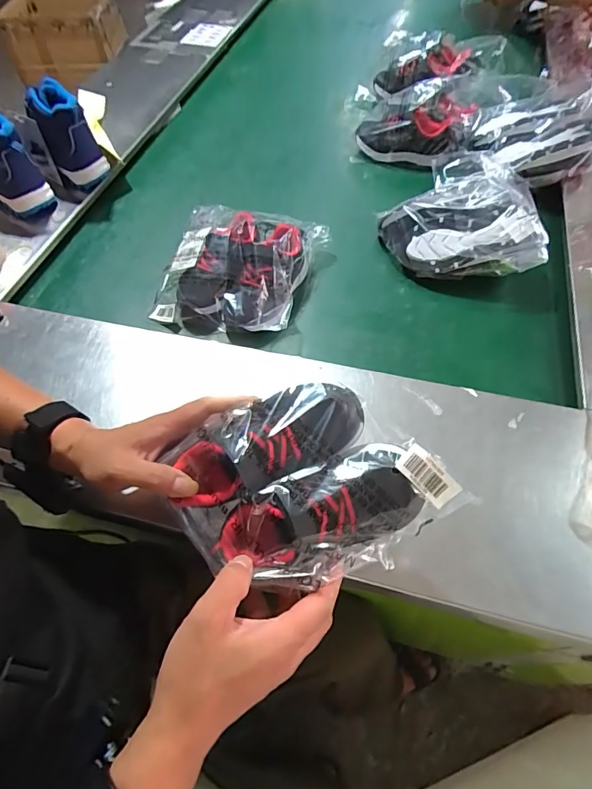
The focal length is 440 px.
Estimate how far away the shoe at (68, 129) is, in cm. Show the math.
Opposite edges: (39, 82), (94, 189)
True size across the view ≈ 20.0 cm
Size in pixels = √((94 - 39)² + (189 - 82)²) = 120 px
Depth = focal length × true size / size in pixels = 440 × 20.0 / 120 = 73.3 cm
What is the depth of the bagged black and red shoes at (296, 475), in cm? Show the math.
Opposite edges: (214, 574), (386, 442)
True size across the view ≈ 17.9 cm
Size in pixels = √((386 - 214)² + (574 - 442)²) = 217 px
Depth = focal length × true size / size in pixels = 440 × 17.9 / 217 = 36.3 cm
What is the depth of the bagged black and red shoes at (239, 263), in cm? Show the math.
Opposite edges: (256, 212), (209, 336)
True size across the view ≈ 19.2 cm
Size in pixels = √((256 - 209)² + (336 - 212)²) = 133 px
Depth = focal length × true size / size in pixels = 440 × 19.2 / 133 = 63.5 cm
